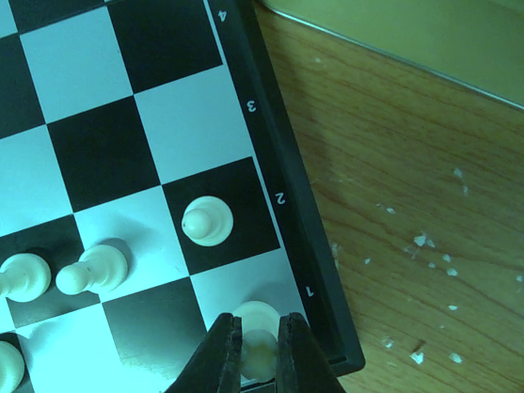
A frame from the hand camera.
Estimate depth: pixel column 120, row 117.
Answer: 12.2 cm
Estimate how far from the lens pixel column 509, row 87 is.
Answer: 12.3 cm
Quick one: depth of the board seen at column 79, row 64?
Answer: 12.3 cm
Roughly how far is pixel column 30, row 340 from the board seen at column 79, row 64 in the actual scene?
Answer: 9.5 cm
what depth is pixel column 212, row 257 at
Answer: 12.0 cm
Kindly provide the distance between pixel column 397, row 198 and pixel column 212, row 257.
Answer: 7.0 cm
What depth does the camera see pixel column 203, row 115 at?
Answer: 12.1 cm
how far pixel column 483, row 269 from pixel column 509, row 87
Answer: 6.4 cm
